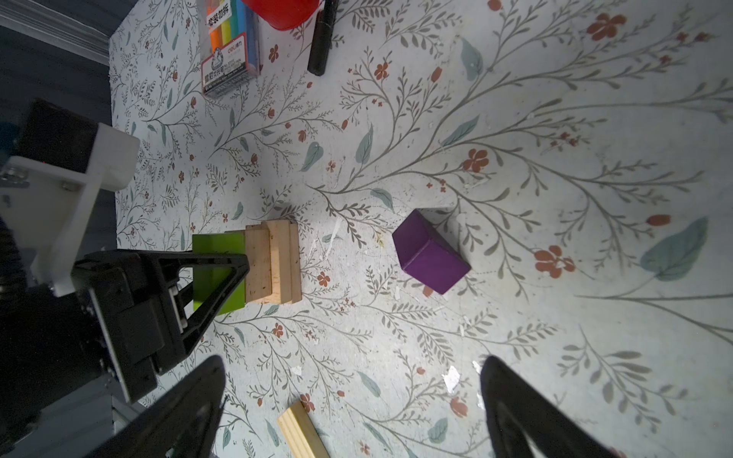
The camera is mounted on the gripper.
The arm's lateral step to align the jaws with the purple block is 5.4 cm right.
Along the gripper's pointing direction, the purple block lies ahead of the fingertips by 8.2 cm.
